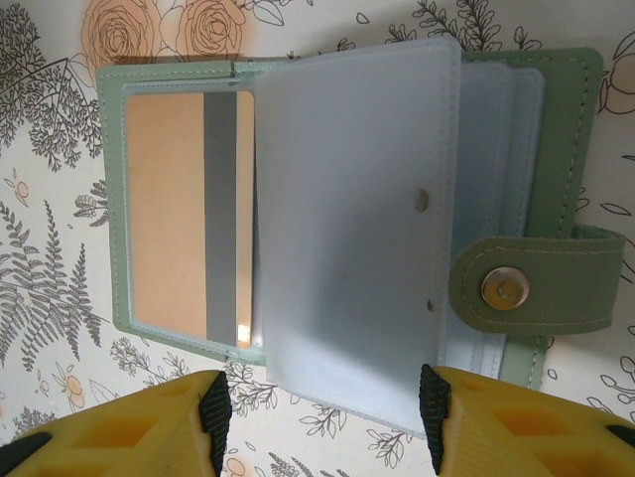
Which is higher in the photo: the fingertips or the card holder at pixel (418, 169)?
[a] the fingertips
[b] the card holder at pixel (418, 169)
b
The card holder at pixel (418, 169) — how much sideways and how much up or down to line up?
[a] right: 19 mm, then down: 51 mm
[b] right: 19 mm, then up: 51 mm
b
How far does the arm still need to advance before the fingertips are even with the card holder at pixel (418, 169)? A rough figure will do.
9 mm.
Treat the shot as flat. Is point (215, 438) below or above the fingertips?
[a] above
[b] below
b
